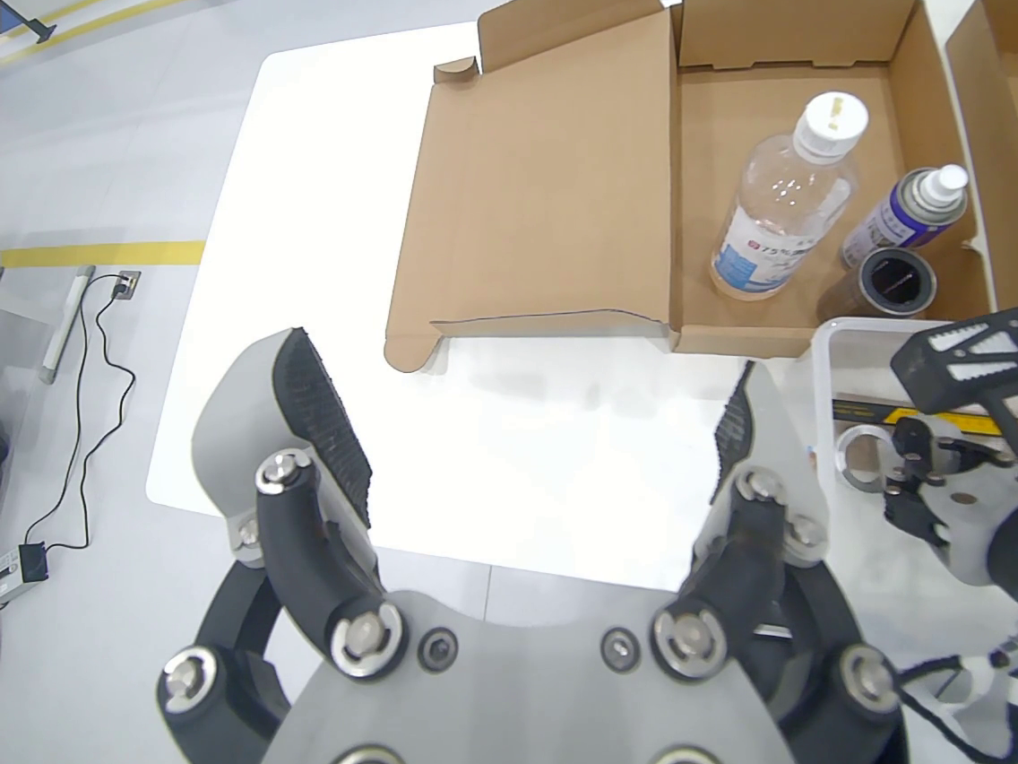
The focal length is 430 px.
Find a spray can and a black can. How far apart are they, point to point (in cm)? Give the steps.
Spray can: pixel (907, 218), depth ≈ 27.6 cm
Black can: pixel (898, 284), depth ≈ 29.5 cm
Difference in the image plane ≈ 4.3 cm
Depth difference = 29.5 − 27.6 = 1.9 cm
Straight-line distance = √(difference in the image plane² + depth difference²) = √(4.3² + 1.9²) = 4.7 cm
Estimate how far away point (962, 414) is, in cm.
31.2
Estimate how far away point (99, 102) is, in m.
1.968
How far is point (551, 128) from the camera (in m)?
0.409
